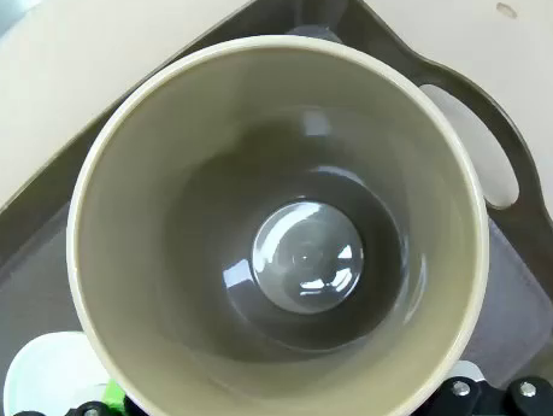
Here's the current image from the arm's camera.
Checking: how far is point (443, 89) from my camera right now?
22.3cm
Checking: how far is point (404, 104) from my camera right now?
8.3cm
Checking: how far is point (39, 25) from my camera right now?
29.5cm
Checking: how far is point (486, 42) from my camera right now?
24.8cm
